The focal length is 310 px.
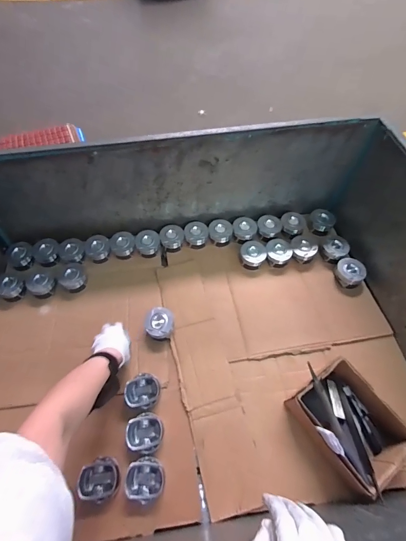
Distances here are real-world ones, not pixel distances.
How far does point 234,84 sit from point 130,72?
0.702m

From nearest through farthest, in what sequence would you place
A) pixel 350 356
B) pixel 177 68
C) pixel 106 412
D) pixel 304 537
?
pixel 304 537 → pixel 106 412 → pixel 350 356 → pixel 177 68

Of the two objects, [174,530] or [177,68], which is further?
[177,68]

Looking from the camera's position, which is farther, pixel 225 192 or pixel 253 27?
pixel 253 27

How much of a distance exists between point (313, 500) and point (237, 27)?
261.8cm

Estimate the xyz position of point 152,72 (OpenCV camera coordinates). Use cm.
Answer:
(-33.8, -132.5, 188.7)

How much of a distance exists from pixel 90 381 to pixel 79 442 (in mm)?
263

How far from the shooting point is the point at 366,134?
29.57 inches

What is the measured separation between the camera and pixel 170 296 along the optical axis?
2.854 ft

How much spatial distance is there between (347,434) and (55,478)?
0.593m

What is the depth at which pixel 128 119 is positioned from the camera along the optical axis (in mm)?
1937

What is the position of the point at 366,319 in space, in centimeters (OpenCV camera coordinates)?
(42.1, 11.7, 83.0)

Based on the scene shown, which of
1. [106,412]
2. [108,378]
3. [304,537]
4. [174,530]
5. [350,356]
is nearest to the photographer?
[304,537]

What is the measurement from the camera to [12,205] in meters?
0.775

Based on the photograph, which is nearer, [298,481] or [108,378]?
[108,378]

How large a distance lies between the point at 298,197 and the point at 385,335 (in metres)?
0.448

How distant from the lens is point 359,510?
59.2 cm

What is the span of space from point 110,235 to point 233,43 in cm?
190.2

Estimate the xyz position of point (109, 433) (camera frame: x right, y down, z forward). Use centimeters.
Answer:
(-20.5, 34.8, 70.5)

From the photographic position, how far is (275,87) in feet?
6.146

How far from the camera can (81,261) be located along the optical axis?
2.981 feet

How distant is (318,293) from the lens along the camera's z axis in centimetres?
88.6

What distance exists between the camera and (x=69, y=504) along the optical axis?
293 mm
